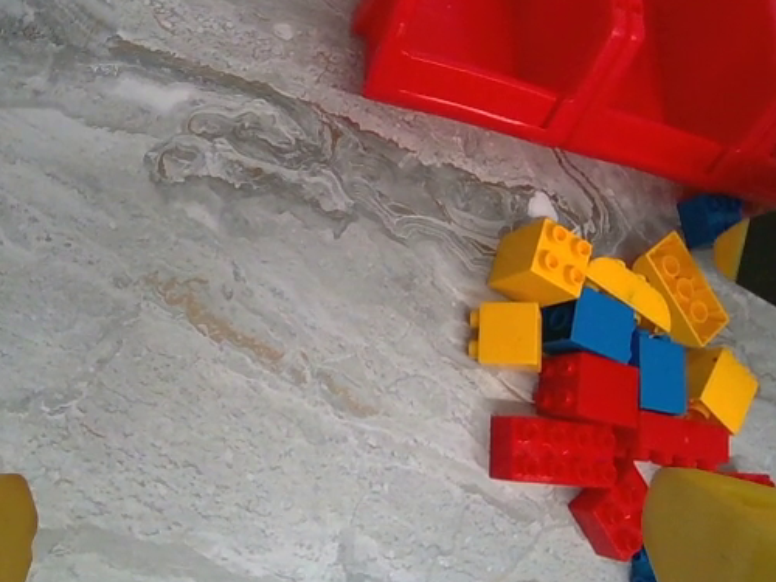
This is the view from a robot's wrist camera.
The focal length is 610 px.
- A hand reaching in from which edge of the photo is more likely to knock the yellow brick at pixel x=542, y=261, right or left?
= right
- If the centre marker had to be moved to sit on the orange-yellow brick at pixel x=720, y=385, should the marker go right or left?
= right
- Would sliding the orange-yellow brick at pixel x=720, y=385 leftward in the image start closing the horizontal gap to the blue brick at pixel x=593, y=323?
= yes
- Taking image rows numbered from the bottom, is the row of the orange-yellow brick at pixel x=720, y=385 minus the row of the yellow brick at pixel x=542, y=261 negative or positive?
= negative
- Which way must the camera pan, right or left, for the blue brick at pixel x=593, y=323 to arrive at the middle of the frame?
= right
